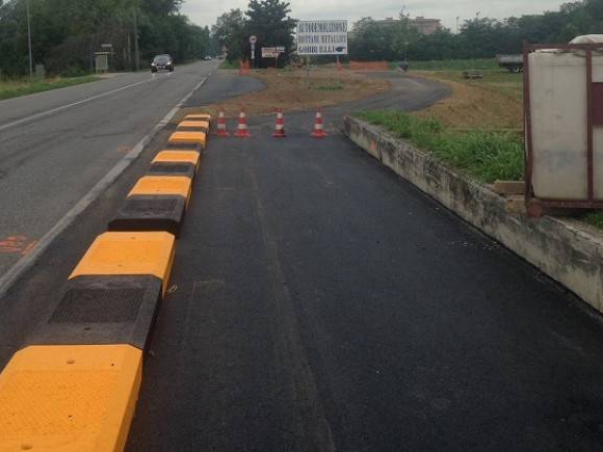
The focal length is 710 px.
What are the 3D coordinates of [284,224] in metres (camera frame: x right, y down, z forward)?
(-0.20, -0.01, 8.20)

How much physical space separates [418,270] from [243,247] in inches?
71.4

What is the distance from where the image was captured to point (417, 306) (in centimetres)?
560

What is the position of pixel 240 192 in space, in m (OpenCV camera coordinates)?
(-0.86, -0.47, 10.10)

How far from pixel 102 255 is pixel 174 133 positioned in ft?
32.3

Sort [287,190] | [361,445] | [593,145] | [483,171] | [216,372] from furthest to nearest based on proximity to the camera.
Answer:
[287,190] > [483,171] > [593,145] > [216,372] > [361,445]

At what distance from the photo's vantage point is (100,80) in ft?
170

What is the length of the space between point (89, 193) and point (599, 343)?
722 cm

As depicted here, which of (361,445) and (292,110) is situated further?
(292,110)

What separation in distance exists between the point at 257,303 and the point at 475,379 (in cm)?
191

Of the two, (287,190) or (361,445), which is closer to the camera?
(361,445)

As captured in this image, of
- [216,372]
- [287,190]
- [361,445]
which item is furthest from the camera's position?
[287,190]

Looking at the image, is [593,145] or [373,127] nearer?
[593,145]

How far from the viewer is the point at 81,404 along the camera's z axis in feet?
11.9

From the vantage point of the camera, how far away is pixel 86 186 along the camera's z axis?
34.6ft

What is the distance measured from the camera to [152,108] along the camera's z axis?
80.9ft

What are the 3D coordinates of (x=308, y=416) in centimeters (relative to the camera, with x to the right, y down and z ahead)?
(4, 104, 392)

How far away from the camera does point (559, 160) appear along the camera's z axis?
6113mm

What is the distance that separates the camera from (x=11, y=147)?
15111 millimetres

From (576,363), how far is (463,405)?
103 cm

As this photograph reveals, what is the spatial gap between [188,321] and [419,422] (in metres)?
2.06

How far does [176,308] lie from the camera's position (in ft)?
18.1

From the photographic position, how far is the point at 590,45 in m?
5.84
